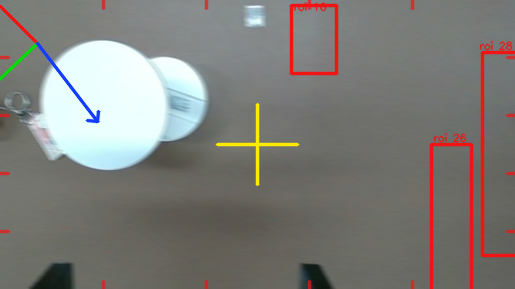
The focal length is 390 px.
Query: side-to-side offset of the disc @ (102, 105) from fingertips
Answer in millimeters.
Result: left by 87 millimetres
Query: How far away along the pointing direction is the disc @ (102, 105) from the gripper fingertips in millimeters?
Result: 185 millimetres
